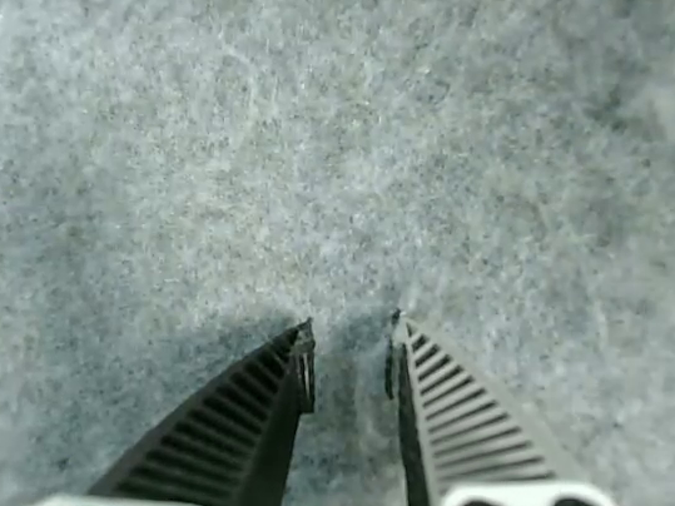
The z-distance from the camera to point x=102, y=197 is fourteen centimetres.
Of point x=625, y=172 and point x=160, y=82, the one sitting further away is point x=160, y=82.
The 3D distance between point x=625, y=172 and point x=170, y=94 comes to ten centimetres.
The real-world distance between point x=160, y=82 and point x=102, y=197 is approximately three centimetres.
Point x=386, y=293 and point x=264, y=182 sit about four centimetres from each other.
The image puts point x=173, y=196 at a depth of fourteen centimetres.
